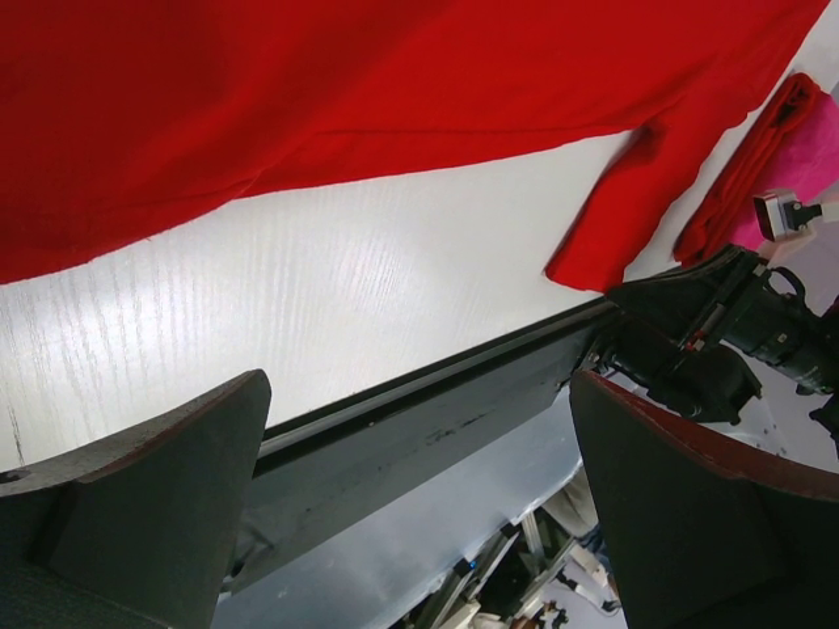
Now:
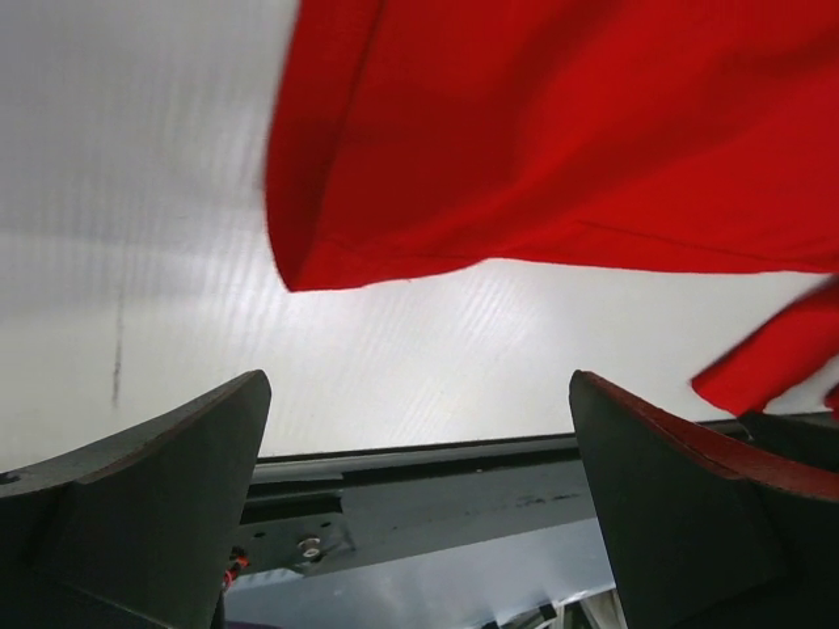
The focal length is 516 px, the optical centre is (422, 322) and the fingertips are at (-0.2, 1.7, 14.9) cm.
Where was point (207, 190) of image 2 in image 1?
out of view
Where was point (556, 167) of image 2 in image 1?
[276, 72]
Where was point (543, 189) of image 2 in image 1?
[270, 100]
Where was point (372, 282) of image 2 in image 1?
[101, 252]
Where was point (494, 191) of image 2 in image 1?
[206, 113]
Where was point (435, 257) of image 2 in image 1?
[163, 203]
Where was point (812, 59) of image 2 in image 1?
out of view
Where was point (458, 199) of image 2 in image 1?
[163, 131]
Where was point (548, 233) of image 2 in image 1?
[299, 151]
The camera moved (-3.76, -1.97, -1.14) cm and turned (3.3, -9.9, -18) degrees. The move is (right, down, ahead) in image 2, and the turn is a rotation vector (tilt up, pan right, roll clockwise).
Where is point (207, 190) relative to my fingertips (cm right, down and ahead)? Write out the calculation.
Same point in image 1: out of view, so can't triangulate
Estimated depth ~ 14.4 cm
Right of the camera = (x - centre x) * depth / focal length = (207 - 422) * 14.4 / 516 = -6.0 cm
Down from the camera = (y - centre y) * depth / focal length = (190 - 322) * 14.4 / 516 = -3.7 cm
From the fingertips = (right, down, depth) - fingertips = (-6.0, -3.7, 14.4) - (-0.2, 1.7, 14.9) = (-5.8, -5.4, -0.5) cm
Between the fingers? no
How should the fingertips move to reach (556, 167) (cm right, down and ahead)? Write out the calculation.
Same point in image 1: (276, 72)
Lens distortion: small
Corrected for the turn = (276, 72) rotated by (-3.3, 9.9, 18) degrees = (445, 94)
Disparity in x = 445 - 556 = -111 px
Pixels from centre = 445 - 422 = 23 px
Depth = (focal length * move right - pixels from centre * move ahead) / disparity = (516 * (-3.76) - 23 * (-1.14)) / (-111) = (-1940.16 - (-26.22)) / (-111) = -1913.94 / (-111) = 17.2 cm
Right of the camera = (x - centre x) * depth / focal length = (556 - 422) * 17.2 / 516 = 4.5 cm
Down from the camera = (y - centre y) * depth / focal length = (167 - 322) * 17.2 / 516 = -5.2 cm
From the fingertips = (right, down, depth) - fingertips = (4.5, -5.2, 17.2) - (-0.2, 1.7, 14.9) = (4.7, -6.9, 2.3) cm
Between the fingers? no
